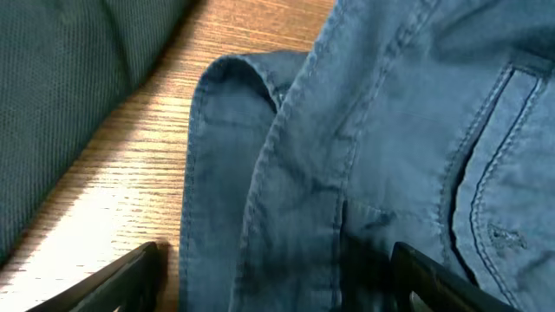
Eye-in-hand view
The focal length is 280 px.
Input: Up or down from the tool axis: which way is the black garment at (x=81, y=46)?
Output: up
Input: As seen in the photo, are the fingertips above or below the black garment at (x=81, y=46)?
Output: below
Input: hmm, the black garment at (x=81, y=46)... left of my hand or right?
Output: left
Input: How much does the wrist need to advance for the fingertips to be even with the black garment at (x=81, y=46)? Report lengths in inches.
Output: 0.8
